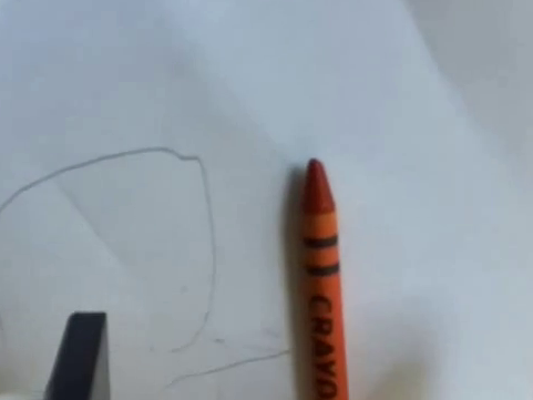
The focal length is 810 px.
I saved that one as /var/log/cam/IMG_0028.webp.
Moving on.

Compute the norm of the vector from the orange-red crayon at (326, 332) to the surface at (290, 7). 0.074 metres
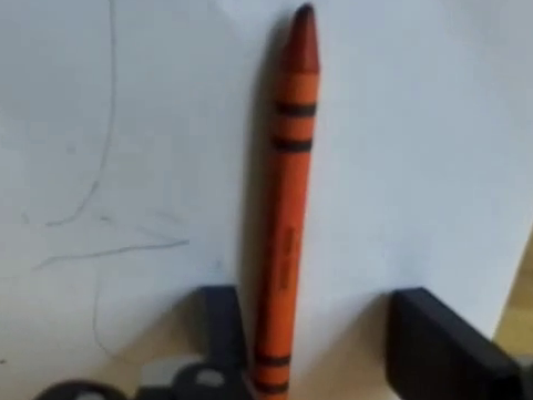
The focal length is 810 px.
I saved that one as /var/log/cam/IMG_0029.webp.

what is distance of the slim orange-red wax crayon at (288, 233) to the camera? 0.159 metres
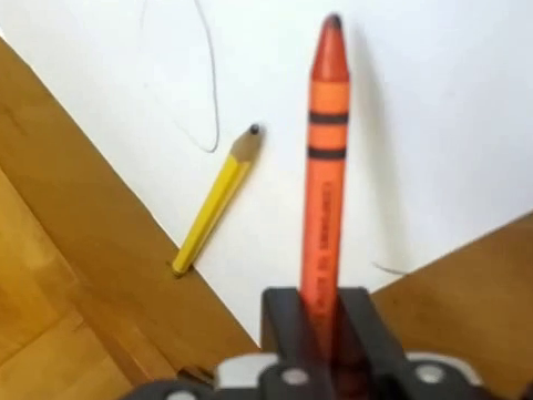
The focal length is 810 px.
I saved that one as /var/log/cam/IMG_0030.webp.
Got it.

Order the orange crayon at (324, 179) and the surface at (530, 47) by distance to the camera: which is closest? the surface at (530, 47)
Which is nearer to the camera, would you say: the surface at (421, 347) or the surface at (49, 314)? the surface at (421, 347)
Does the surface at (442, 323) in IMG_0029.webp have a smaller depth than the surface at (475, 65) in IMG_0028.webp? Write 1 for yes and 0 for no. 1
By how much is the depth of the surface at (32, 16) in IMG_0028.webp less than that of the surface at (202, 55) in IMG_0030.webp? 0.046 metres
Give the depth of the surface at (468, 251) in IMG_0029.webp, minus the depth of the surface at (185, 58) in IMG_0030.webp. -0.061 metres
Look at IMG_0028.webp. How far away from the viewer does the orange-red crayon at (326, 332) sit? 0.190 metres
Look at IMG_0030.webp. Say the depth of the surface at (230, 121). 0.234 metres
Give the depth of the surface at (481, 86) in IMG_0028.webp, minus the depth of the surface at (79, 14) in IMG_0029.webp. 0.033 metres
